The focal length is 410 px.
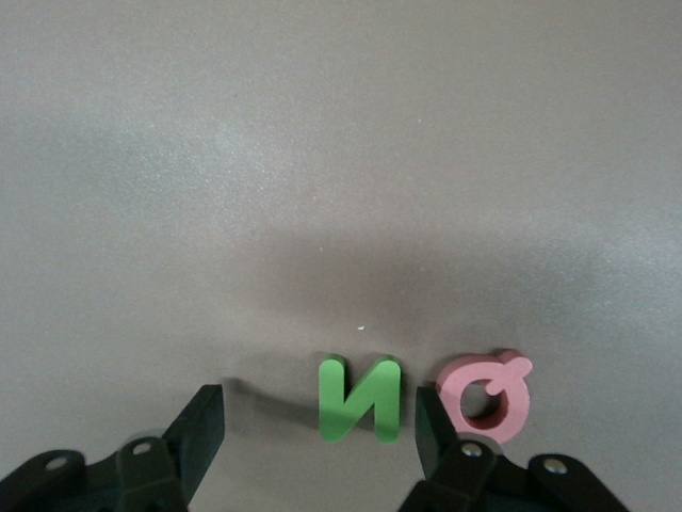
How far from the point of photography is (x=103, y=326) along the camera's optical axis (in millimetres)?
160

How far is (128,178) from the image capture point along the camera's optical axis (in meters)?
0.155

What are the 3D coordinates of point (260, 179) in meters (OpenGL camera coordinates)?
(-0.031, 0.030, -0.153)

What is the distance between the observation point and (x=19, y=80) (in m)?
0.153

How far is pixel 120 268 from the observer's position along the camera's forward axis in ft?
0.519

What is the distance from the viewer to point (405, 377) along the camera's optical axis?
158mm

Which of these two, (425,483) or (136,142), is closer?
(425,483)

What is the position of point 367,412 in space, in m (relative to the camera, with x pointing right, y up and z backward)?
(0.009, -0.059, -0.160)

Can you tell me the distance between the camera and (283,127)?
0.151 meters

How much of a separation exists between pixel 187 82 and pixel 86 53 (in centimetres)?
3.9

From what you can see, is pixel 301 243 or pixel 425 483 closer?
pixel 425 483

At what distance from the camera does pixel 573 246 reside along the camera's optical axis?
0.151 metres

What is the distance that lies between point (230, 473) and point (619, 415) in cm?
15.3

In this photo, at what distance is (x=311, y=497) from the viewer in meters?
0.164

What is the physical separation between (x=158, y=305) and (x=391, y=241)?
0.093m

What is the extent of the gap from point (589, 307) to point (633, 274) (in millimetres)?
20

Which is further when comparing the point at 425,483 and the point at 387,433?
the point at 387,433

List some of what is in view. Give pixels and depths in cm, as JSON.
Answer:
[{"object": "pink letter", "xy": [487, 396], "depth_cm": 15.7}]
